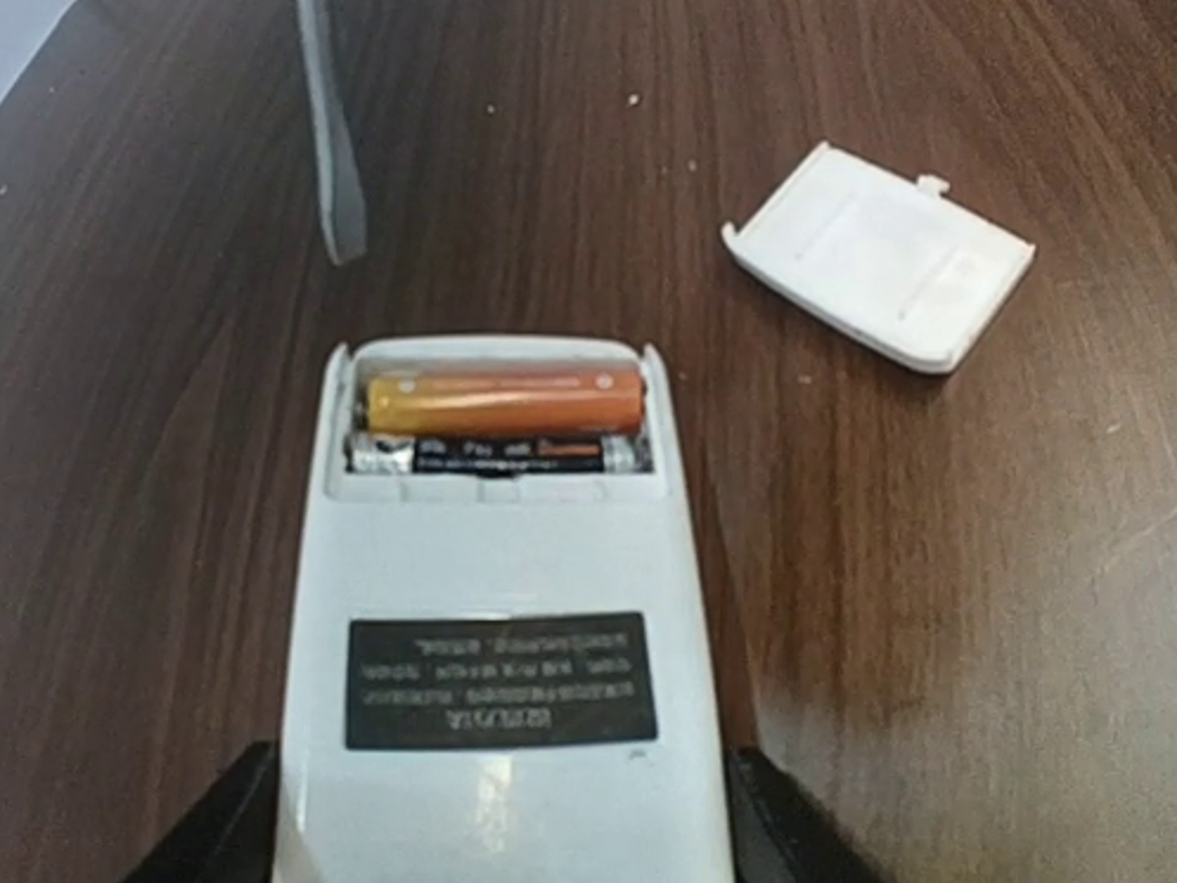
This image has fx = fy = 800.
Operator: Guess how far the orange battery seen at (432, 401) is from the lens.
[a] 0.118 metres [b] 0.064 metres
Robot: [a] 0.118 metres
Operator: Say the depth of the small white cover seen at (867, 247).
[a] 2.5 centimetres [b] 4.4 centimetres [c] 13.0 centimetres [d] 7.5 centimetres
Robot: [c] 13.0 centimetres
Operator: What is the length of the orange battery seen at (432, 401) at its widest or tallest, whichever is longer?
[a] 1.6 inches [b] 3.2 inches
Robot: [a] 1.6 inches
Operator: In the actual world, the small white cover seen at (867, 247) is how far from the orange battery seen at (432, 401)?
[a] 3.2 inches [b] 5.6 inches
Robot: [a] 3.2 inches
